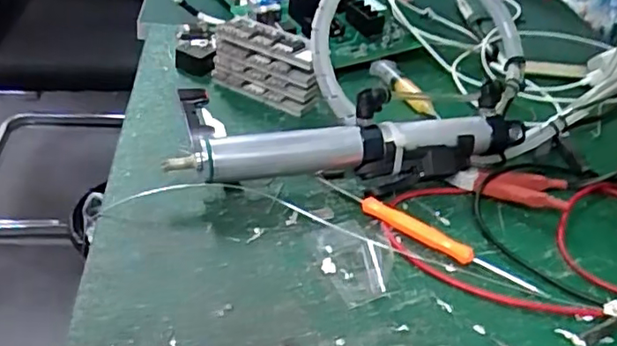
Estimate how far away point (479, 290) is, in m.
0.388
